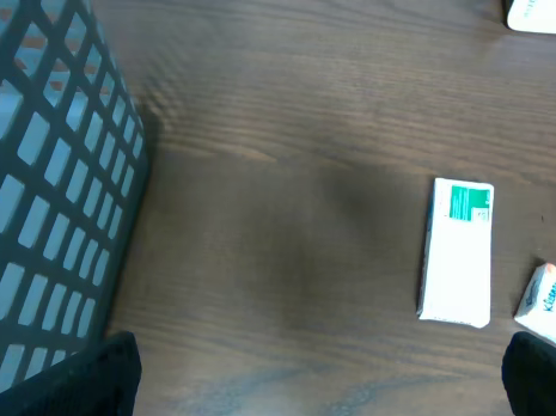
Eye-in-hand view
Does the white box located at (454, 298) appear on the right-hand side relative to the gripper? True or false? true
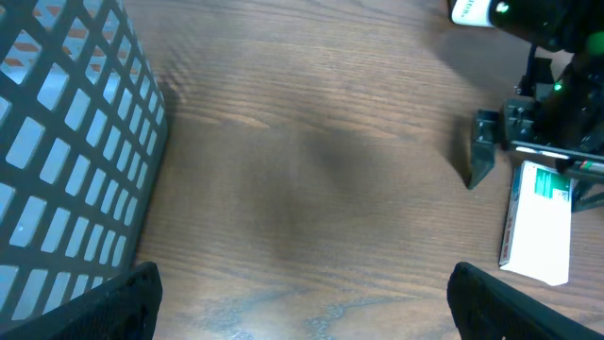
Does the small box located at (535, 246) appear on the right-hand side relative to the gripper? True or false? true
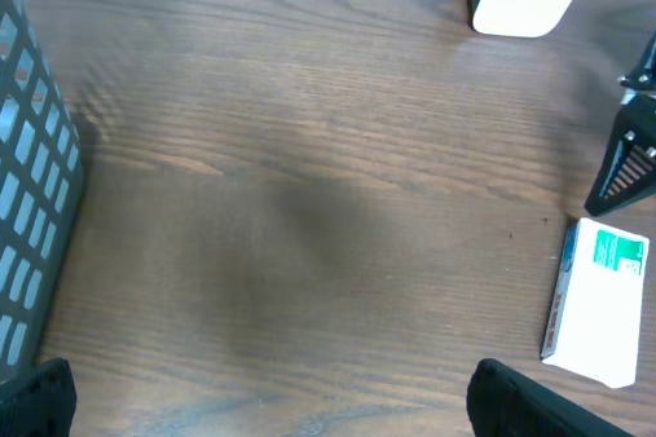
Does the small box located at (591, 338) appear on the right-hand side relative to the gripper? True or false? true
